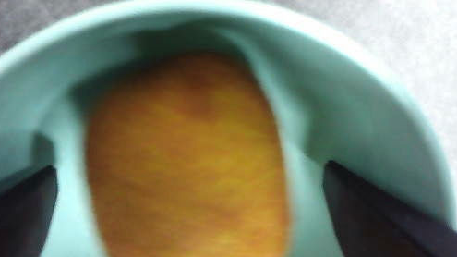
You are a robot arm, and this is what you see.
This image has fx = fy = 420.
the orange-brown fruit @ x=186, y=168 distance (gripper tips):
2.5 centimeters
the teal bowl @ x=342, y=110 lateral displacement from the gripper axis:
3.7 centimeters right
wrist image vertical delta from the gripper axis to the teal bowl @ x=342, y=110:
2.6 centimeters up
